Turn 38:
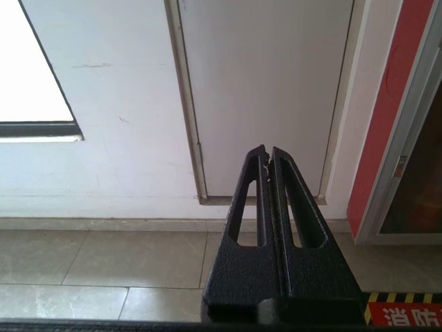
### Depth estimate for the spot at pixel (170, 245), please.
140.3 cm

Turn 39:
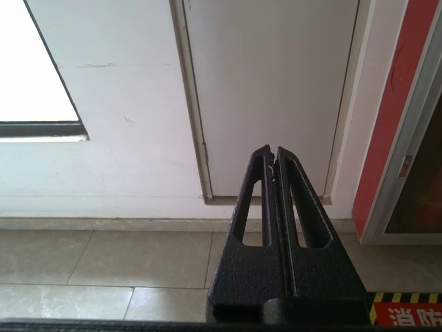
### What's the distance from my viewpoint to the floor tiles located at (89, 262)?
138.4 cm

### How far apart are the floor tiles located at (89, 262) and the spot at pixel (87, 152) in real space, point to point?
51.5 cm

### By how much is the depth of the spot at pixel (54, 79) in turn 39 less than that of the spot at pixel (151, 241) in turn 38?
30.6 cm

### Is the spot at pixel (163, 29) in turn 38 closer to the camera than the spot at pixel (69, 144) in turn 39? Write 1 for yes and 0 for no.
1

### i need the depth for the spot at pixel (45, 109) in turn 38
119.8 cm

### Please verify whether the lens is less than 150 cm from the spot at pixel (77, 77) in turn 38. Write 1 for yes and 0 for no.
1

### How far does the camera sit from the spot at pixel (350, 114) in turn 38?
98.9 cm

